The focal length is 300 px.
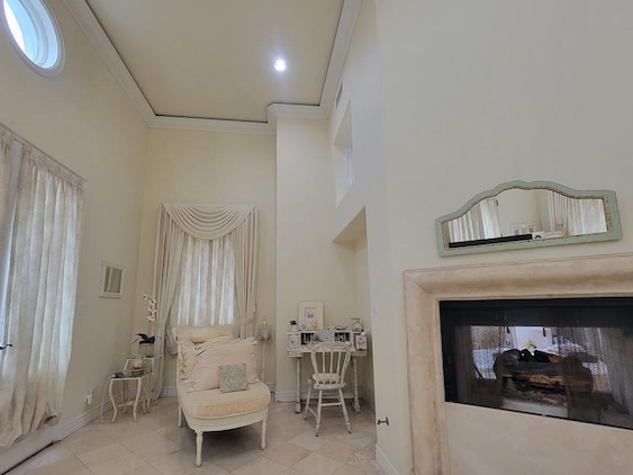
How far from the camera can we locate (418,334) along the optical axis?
2025 millimetres

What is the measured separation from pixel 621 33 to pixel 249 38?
11.2 ft

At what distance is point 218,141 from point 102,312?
319cm

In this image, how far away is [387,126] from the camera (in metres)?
2.46

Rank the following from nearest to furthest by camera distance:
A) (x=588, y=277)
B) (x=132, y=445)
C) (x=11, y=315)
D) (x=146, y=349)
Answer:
(x=588, y=277) < (x=11, y=315) < (x=132, y=445) < (x=146, y=349)

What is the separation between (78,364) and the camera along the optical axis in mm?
3113

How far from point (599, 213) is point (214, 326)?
411 cm

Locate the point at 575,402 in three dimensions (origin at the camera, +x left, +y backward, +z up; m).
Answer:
(-1.47, -1.73, -0.94)

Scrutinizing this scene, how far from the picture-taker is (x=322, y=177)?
481cm

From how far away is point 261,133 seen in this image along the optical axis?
539 centimetres

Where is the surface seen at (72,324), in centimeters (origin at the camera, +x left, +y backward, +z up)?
(246, -294, -88)

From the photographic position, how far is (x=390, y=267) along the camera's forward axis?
2281mm

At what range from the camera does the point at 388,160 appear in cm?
241

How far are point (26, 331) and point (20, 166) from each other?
1367mm

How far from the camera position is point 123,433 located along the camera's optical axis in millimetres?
2980

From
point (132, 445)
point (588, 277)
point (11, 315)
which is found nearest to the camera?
point (588, 277)

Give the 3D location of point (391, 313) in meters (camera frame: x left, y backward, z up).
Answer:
(-0.57, -2.29, -0.58)

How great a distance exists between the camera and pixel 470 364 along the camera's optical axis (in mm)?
2022

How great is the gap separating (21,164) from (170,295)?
245 centimetres

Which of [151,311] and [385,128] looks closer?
[385,128]

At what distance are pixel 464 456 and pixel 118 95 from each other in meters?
5.38

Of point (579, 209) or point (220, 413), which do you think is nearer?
point (579, 209)
